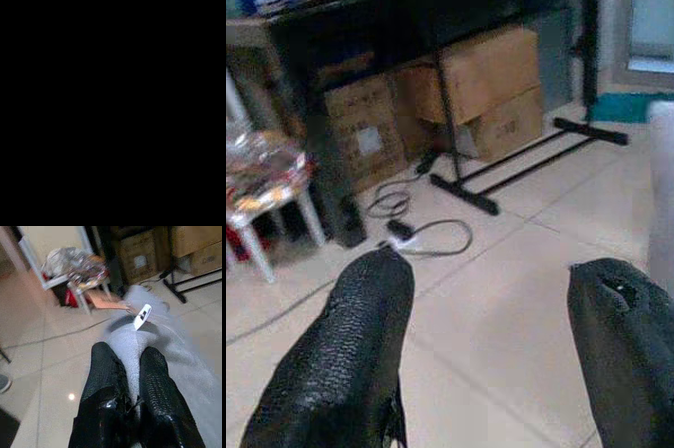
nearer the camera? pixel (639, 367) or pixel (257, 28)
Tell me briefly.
Should be pixel (639, 367).

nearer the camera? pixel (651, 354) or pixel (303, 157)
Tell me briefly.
Should be pixel (651, 354).

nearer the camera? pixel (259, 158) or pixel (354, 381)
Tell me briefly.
Should be pixel (354, 381).

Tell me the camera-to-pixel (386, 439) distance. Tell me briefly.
Somewhere near 6.7 cm.

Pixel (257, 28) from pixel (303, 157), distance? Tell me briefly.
33.2 cm or so.

